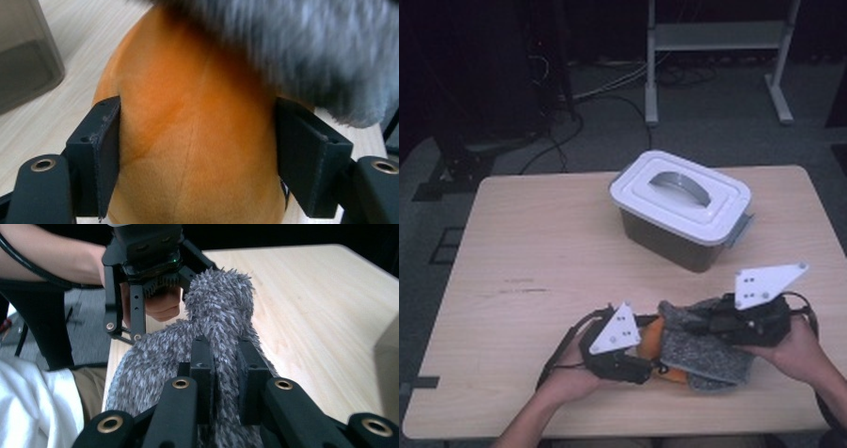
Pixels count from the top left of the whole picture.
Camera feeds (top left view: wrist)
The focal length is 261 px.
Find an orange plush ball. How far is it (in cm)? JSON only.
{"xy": [194, 133], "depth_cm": 7.9}
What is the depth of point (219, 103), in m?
0.08
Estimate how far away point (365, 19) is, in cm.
7.7
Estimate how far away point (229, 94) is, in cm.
8.2
